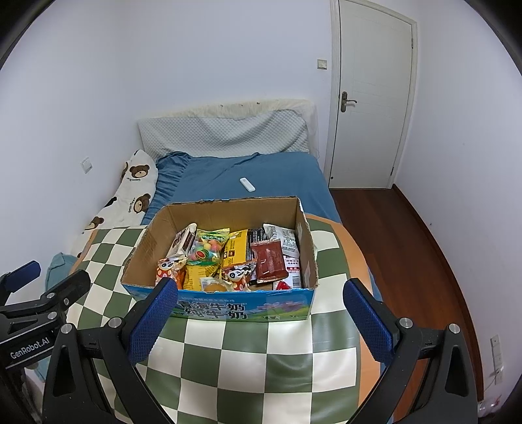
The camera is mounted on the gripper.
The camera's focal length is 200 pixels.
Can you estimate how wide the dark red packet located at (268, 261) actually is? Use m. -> Roughly 0.053 metres.
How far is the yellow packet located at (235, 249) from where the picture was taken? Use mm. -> Roughly 409 millimetres.
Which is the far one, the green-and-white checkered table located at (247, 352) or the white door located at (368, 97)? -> The white door.
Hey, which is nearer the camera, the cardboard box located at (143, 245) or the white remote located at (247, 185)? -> The cardboard box.
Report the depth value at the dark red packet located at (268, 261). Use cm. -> Roughly 37.0 centimetres.
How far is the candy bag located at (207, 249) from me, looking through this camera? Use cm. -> Roughly 38.9 centimetres.
